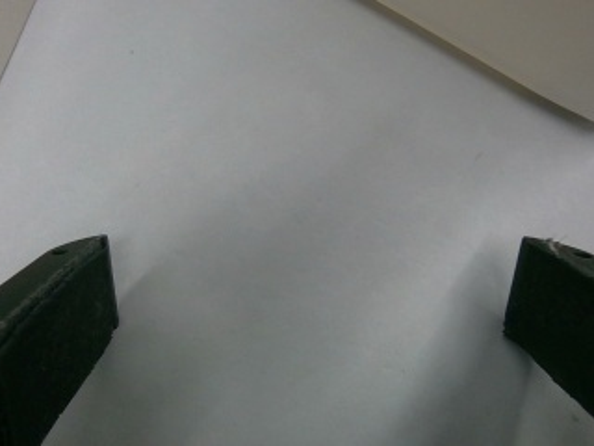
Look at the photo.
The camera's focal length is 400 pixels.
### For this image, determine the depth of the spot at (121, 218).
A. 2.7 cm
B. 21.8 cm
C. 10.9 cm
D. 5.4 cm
C.

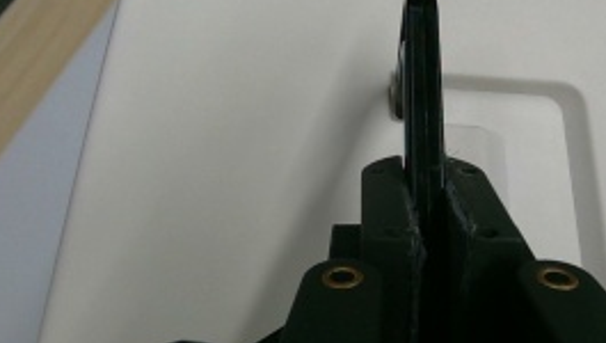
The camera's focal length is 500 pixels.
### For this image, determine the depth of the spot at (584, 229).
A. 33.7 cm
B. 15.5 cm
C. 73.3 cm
B.

